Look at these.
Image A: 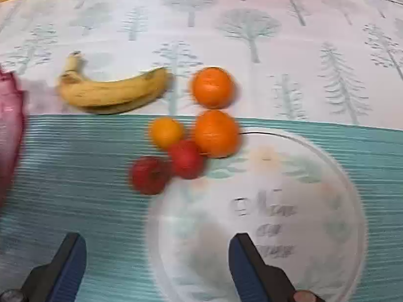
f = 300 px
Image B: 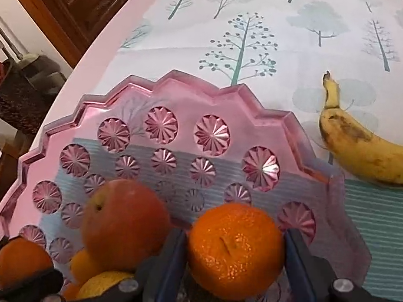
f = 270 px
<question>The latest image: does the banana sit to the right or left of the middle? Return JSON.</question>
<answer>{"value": "right"}</answer>
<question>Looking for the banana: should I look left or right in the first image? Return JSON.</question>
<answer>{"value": "left"}</answer>
